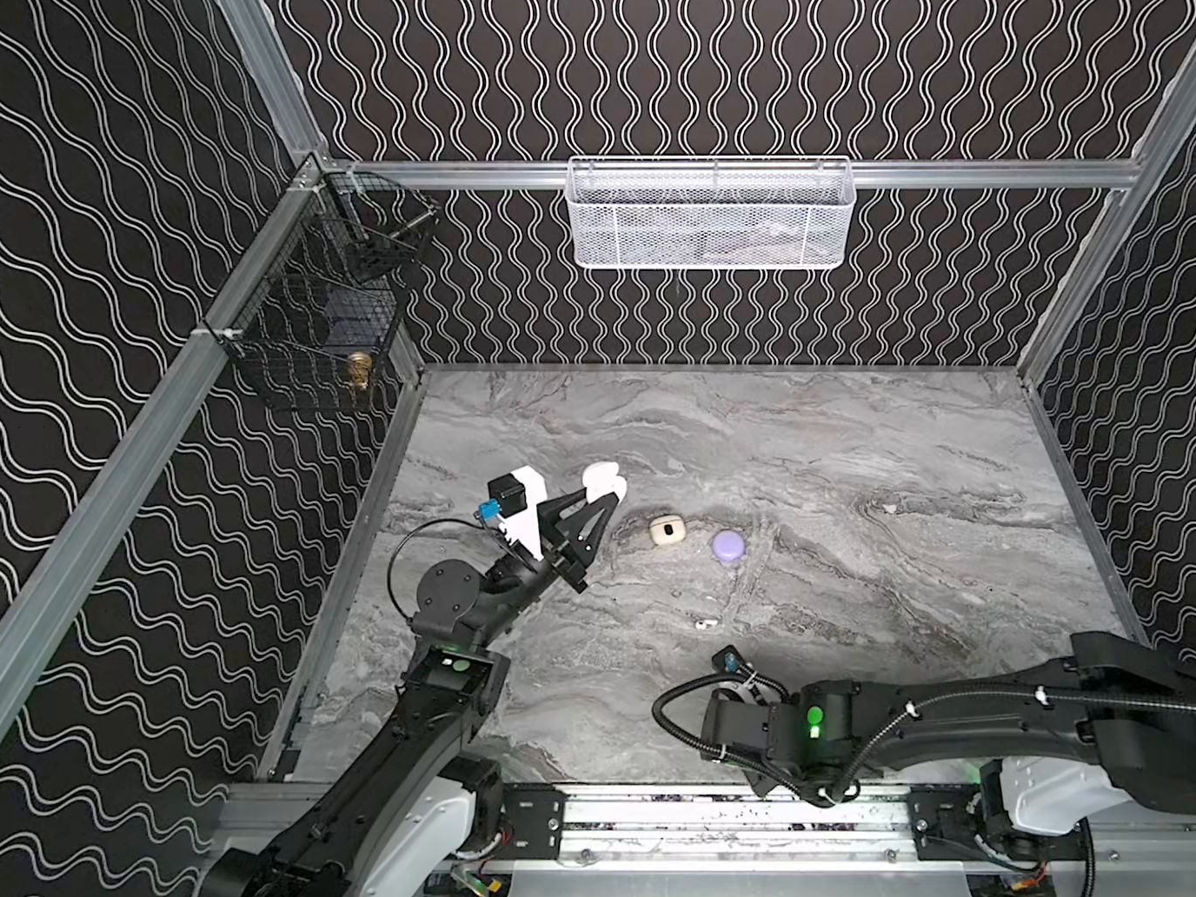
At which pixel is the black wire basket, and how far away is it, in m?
(313, 319), 0.955 m
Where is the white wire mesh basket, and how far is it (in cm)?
(649, 214), 103.8 cm
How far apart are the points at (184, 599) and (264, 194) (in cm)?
50.5
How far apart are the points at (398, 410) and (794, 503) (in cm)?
75.8
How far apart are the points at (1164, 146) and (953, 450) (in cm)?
51.9
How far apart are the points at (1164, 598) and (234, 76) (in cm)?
140.6
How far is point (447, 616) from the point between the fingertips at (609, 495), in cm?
21.8
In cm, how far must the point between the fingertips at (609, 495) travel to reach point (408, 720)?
28.8
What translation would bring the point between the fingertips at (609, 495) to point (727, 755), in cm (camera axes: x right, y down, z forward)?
12.4, 23.2, -11.9
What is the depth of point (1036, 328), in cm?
118.9
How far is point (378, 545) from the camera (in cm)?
100.3
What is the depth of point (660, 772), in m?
0.80
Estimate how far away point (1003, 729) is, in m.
0.47
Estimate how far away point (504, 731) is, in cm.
83.1
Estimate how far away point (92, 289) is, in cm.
58.5
